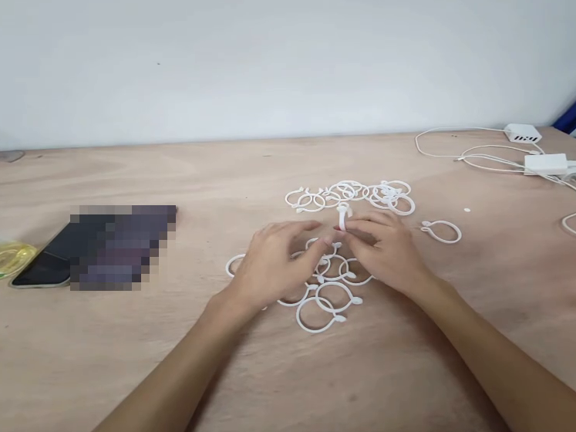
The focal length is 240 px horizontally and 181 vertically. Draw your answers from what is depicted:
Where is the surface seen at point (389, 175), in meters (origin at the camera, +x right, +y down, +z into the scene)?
(0.196, -0.103, 0.433)

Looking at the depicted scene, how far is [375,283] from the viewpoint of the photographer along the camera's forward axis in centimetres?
30.1

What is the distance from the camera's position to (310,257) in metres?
0.261

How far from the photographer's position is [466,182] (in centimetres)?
40.8

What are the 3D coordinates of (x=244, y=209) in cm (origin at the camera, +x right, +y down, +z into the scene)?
(-7.1, -1.7, 40.9)

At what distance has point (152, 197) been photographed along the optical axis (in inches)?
17.59

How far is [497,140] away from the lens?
48.4 cm

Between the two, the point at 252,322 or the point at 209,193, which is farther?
the point at 209,193

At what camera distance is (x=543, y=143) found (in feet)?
1.578

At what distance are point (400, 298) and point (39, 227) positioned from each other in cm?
55.4

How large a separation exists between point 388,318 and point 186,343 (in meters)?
0.201

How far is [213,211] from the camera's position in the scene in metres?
0.415

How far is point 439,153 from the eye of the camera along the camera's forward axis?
0.473 metres

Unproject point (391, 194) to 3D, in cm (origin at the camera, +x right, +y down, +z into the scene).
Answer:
(17.6, -4.8, 38.8)

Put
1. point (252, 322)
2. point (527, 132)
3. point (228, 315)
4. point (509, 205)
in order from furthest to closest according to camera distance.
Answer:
point (527, 132) → point (509, 205) → point (252, 322) → point (228, 315)

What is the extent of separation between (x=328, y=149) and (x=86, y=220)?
0.460 meters

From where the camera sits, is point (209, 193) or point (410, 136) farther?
point (410, 136)

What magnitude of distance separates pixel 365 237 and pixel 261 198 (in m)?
0.208

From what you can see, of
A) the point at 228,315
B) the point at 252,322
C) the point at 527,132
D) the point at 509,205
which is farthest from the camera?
the point at 527,132

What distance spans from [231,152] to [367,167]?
11.77 inches

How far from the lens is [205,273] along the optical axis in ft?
1.112

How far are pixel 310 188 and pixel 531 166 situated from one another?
0.410m
